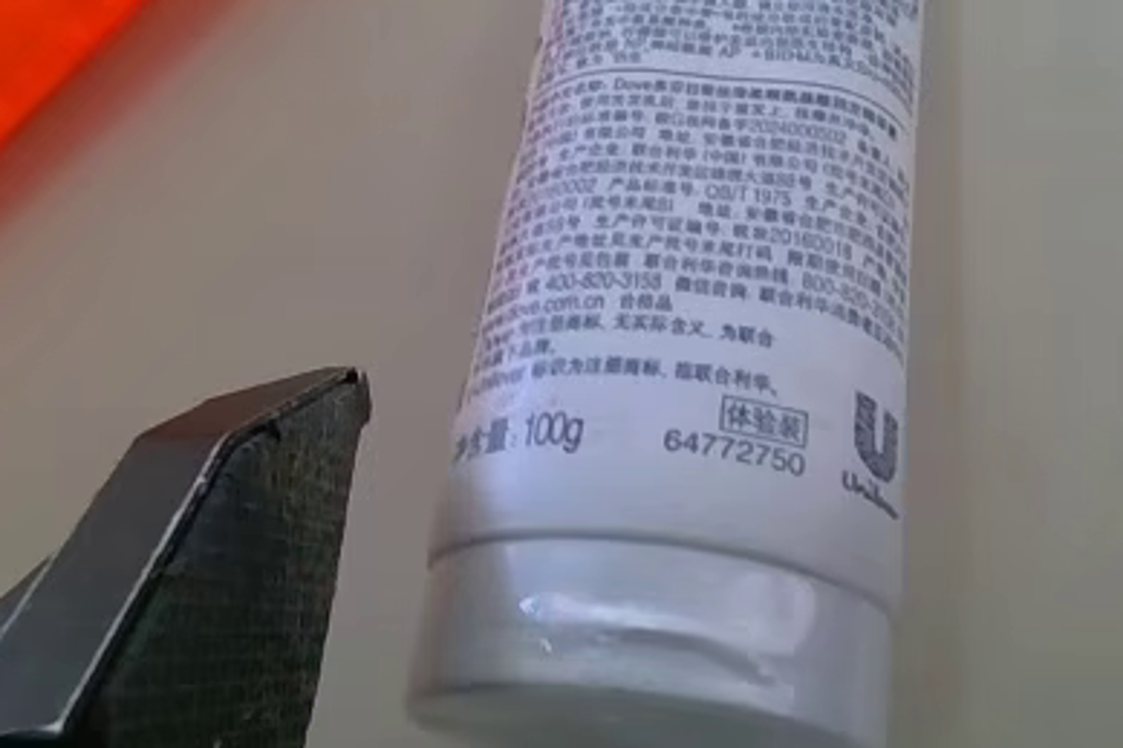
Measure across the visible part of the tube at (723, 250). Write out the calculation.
Actual size ≈ 4.4 cm
Endpoints: (501, 227), (909, 271)
Apparent size = √((909 - 501)² + (271 - 227)²) = 410 px
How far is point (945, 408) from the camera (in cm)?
13.3
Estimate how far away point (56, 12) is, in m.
0.153
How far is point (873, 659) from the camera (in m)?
0.098
